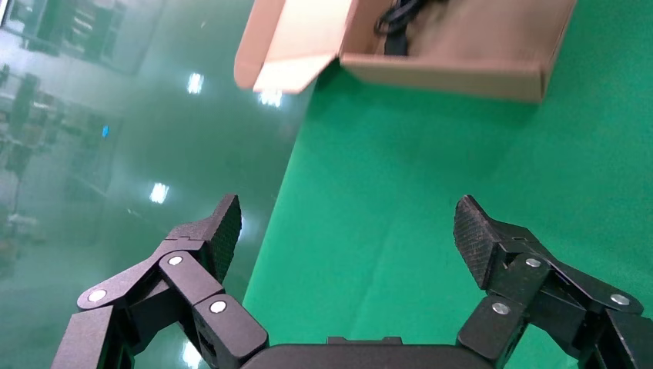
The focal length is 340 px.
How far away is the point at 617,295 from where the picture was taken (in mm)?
93

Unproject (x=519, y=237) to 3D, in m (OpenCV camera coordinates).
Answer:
(0.071, 0.018, 0.123)

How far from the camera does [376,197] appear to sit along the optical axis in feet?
1.097

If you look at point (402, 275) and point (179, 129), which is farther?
point (179, 129)

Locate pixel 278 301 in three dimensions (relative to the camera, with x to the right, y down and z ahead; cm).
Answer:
(-5.6, 13.0, 38.3)

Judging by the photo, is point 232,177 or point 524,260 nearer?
point 524,260

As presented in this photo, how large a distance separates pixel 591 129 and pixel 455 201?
0.112m

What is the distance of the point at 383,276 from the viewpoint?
32.1 cm

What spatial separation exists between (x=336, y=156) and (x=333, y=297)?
0.149m

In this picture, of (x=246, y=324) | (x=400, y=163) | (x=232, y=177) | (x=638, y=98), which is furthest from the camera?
(x=232, y=177)

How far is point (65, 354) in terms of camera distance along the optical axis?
0.239 ft

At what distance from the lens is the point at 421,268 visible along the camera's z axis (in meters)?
0.303

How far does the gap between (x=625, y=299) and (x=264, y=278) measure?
1.157 ft

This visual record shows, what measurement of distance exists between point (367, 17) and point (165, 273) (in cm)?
32.6

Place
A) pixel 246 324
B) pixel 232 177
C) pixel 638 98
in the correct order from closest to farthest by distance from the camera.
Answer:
pixel 246 324 → pixel 638 98 → pixel 232 177

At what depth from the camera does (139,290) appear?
9.8 cm

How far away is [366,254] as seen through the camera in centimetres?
33.3

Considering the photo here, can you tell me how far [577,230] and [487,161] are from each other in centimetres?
8.3

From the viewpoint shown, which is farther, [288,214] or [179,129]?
[179,129]

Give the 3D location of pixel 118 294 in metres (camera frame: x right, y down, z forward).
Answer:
(-0.058, 0.029, 0.092)

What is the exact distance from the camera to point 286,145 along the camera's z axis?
0.417 m

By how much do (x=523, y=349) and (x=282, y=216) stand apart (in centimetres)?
26.3

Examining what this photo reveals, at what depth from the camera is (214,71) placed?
0.518m
